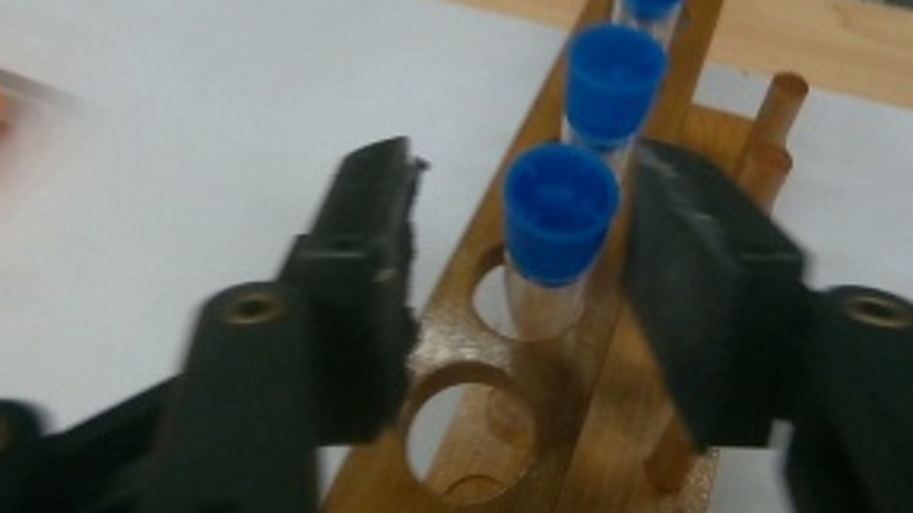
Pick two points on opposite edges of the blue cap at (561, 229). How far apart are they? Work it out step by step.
Physical span ≈ 1.8 cm
Endpoints: (561, 147), (561, 283)
Span in pixels = 283 − 147 = 136 px
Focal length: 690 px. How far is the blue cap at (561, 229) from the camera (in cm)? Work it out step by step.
Distance from the camera = focal length × physical span / span in pixels = 690 × 1.8 / 136 = 9.1 cm
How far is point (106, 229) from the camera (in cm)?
25.7
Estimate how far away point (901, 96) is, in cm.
30.0
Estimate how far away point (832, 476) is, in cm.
6.0
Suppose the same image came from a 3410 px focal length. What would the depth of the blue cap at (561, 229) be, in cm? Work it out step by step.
Distance from the camera = focal length × physical span / span in pixels = 3410 × 1.8 / 136 = 45.1 cm
